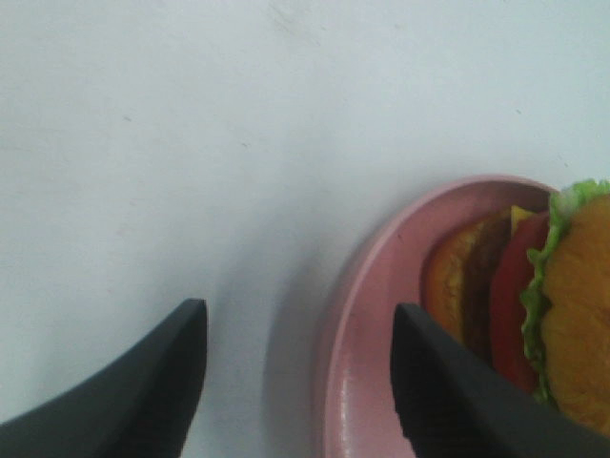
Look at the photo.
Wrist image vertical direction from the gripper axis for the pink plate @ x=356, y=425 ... down
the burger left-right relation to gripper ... right
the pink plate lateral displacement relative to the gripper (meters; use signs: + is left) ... -0.020
